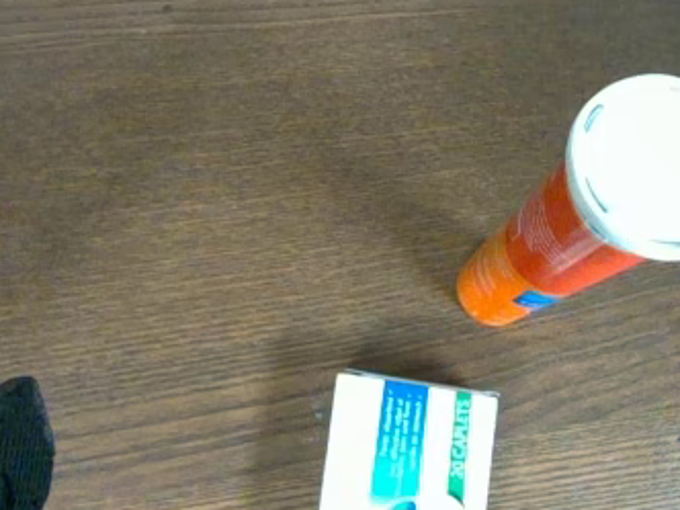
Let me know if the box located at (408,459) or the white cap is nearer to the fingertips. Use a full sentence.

Of the box located at (408,459) and the white cap, the one the claw is nearest to is the white cap.

